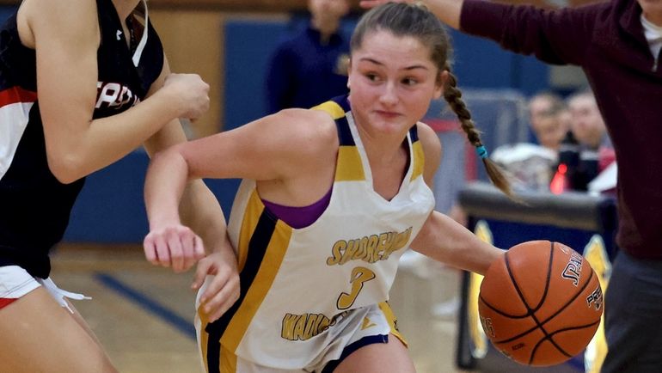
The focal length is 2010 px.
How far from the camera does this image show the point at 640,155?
716 cm

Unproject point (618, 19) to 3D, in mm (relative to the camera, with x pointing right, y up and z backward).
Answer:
(1063, 618, -7433)

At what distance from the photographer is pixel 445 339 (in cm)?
1383

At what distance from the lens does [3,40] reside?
5081mm

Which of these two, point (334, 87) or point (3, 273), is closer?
point (3, 273)

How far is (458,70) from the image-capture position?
21.2 m

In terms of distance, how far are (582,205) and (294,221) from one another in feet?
16.7

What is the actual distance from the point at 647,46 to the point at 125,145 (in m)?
2.71

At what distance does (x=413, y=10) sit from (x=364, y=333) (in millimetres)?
1035

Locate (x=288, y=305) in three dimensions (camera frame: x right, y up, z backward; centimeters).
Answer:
(-13, -36, -605)

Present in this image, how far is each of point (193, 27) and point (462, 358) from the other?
9.67 m

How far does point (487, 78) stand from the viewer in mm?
21440

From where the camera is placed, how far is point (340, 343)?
6257mm

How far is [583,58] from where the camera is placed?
25.1 feet

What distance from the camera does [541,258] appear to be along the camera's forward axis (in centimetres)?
641

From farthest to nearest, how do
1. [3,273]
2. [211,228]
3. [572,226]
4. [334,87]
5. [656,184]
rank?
[334,87] > [572,226] > [656,184] > [211,228] > [3,273]

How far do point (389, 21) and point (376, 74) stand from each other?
17 cm

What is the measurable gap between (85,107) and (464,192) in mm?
7829

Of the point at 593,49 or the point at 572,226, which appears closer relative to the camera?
the point at 593,49

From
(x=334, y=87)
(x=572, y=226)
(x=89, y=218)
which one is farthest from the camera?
(x=89, y=218)

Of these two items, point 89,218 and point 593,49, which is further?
point 89,218

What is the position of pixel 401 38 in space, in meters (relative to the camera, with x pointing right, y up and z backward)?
(0.20, 0.42, -5.74)

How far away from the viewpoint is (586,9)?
7.68 m
